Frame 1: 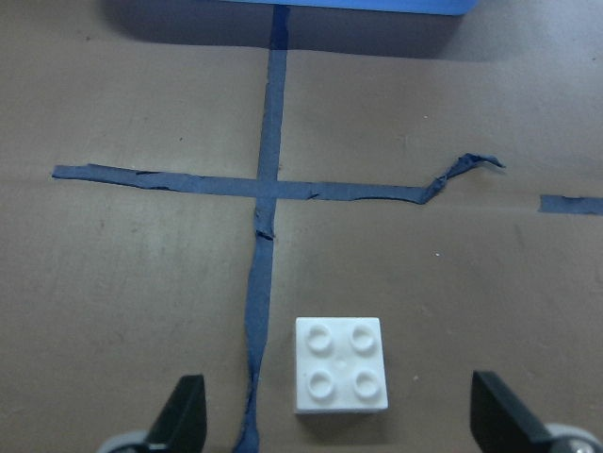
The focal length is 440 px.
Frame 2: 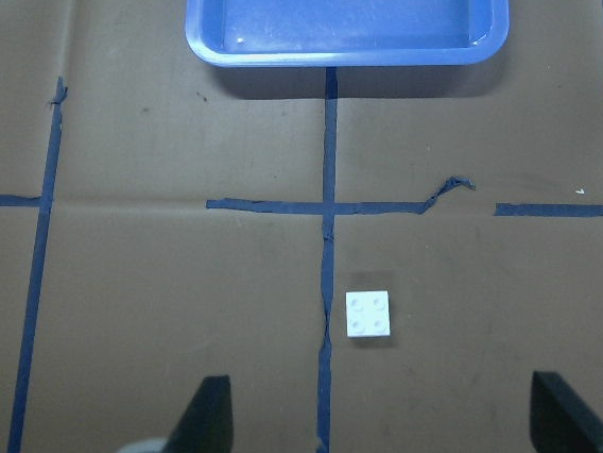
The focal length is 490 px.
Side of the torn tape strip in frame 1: right.
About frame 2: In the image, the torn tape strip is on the left.
